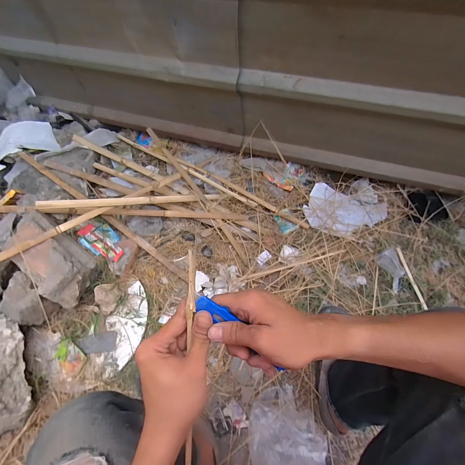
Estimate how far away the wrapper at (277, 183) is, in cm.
101.6
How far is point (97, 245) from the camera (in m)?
0.89
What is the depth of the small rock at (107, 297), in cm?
81.2
